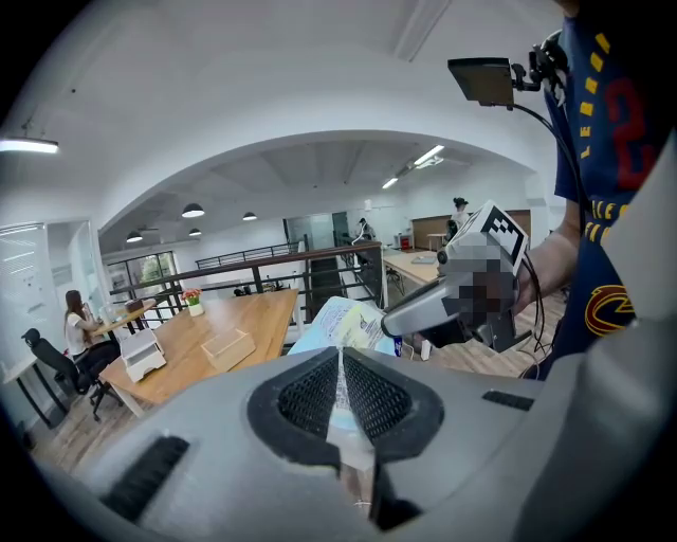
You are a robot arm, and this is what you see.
[request] Camera distance of pixel (311, 255) (metres)? Leave out the unit.
[reply] 1.52
[request] Camera distance of pixel (421, 236) (metres)? Leave out the unit.
[reply] 6.44
[request] Camera distance of pixel (421, 227) (metres)? Leave out the unit.
[reply] 6.33
[request] Camera distance of pixel (328, 149) (metres)? Leave out the unit.
[reply] 3.83
[request] Camera distance of pixel (232, 320) (metres)? Leave out the unit.
[reply] 0.79
[request] Camera distance of pixel (311, 246) (metres)? Leave out the unit.
[reply] 7.39
[request] Find the real distance, not the image one, between pixel (311, 246) and pixel (421, 236). I need it in metres. Leave out the unit.
[reply] 5.00
